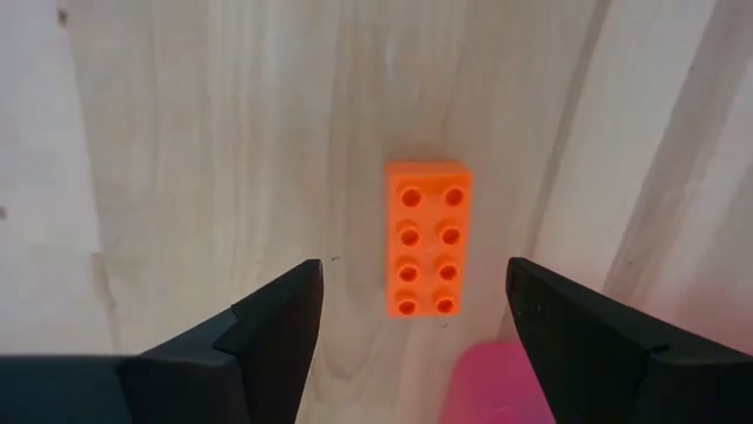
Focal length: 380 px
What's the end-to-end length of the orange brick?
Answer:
About 6.3 centimetres
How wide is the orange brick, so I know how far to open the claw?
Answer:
About 3.1 centimetres
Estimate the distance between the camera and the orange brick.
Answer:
About 14.8 centimetres
